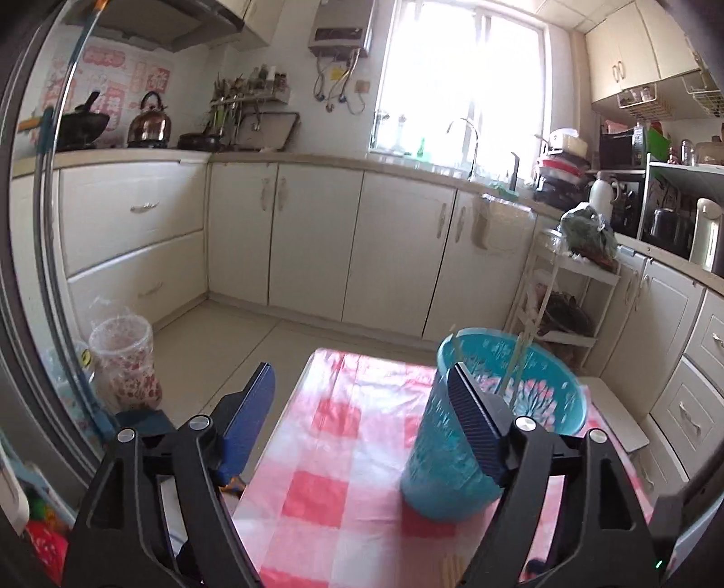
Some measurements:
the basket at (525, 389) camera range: 8.3 inches
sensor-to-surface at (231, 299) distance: 52.8 inches
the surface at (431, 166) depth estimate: 57.8 inches
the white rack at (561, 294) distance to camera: 38.9 inches
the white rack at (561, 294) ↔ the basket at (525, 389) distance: 42.1 inches
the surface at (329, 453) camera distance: 10.3 inches
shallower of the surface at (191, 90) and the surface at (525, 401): the surface at (525, 401)
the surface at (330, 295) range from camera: 49.0 inches
